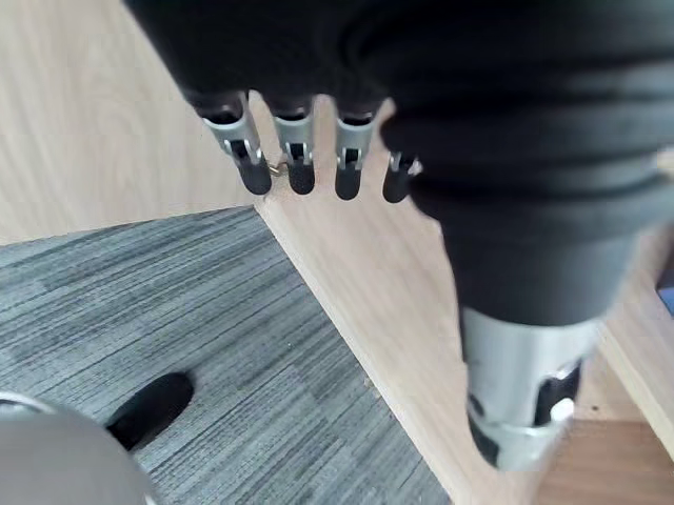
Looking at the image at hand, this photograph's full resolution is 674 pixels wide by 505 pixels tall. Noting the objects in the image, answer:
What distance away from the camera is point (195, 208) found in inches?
20.69

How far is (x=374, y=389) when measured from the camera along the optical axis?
63.9 cm

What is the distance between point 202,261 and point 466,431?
574 millimetres

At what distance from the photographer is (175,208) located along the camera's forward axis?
19.66 inches

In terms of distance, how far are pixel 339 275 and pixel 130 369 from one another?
36.1 centimetres

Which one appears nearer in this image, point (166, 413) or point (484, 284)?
point (484, 284)

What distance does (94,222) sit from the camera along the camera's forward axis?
0.446 m

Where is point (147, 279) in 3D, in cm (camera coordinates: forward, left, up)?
(52.9, 32.7, -3.1)

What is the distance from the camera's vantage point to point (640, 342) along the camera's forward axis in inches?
10.48

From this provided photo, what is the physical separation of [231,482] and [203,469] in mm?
46

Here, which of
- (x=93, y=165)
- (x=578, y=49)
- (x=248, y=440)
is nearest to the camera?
(x=578, y=49)

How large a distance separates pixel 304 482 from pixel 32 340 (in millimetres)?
459

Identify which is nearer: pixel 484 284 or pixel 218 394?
pixel 484 284

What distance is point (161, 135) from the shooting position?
0.340 meters

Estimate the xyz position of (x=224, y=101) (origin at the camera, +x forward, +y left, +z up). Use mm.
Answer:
(77, 29, 38)

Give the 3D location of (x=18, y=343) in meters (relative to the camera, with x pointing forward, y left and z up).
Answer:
(0.434, 0.450, -0.114)

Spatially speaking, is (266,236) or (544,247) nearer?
(544,247)

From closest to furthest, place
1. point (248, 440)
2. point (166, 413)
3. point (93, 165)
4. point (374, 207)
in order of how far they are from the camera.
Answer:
point (93, 165)
point (166, 413)
point (248, 440)
point (374, 207)

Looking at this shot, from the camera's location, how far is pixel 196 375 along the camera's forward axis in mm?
514

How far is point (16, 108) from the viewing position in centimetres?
24.8

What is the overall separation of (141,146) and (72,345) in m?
0.323

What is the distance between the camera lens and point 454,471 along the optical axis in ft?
1.899

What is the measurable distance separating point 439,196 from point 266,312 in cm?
57.9
